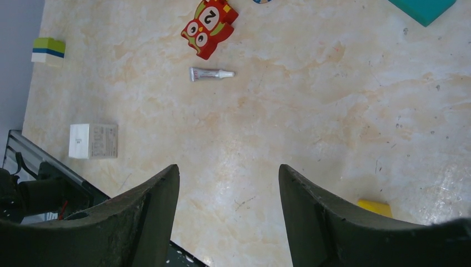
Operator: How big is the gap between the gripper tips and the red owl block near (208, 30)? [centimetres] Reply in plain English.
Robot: My estimate: 21.0 cm.
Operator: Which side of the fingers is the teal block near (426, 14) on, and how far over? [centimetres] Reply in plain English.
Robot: Estimate: 15.9 cm right.
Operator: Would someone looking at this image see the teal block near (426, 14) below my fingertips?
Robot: No.
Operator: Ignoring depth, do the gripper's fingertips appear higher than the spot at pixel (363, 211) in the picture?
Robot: Yes.
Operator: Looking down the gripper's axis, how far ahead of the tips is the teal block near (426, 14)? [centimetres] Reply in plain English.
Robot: 11.8 cm ahead.
